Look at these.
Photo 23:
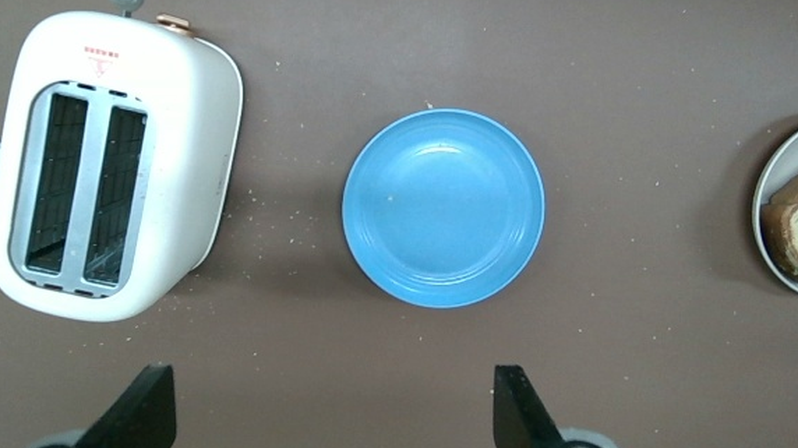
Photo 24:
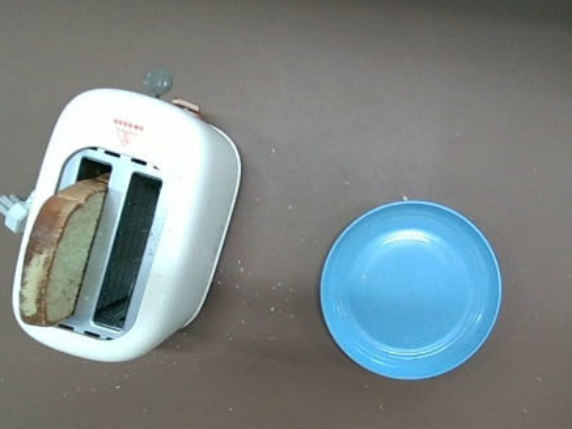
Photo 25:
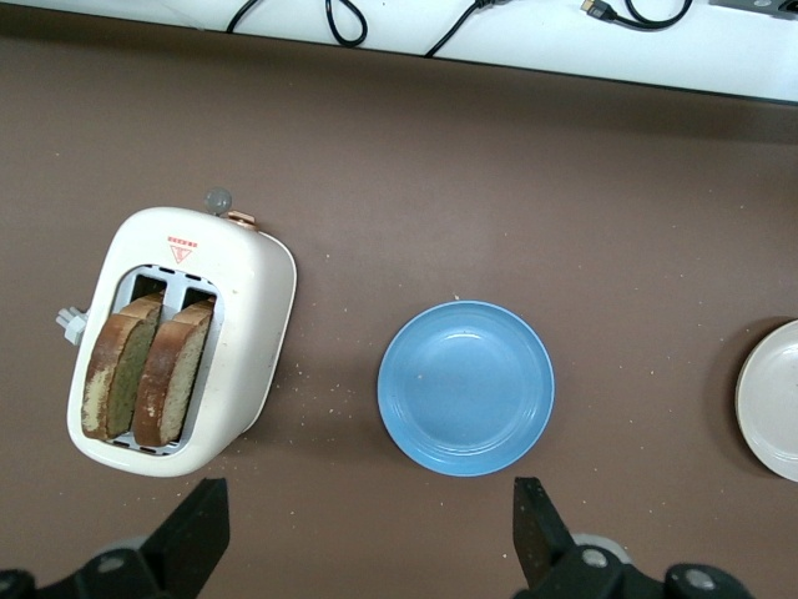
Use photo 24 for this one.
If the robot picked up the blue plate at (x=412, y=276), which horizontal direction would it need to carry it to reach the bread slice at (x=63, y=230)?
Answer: left
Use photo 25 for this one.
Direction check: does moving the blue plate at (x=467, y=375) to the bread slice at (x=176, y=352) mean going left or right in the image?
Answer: left
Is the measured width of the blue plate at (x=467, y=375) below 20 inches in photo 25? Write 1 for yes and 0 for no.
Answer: 1
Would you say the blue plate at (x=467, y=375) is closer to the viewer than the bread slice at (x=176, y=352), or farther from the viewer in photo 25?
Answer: farther
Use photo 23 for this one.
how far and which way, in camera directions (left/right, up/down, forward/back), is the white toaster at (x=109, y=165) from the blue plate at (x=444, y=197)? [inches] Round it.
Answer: left 10; up 1; back 6
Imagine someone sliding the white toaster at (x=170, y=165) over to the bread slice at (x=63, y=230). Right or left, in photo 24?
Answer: left
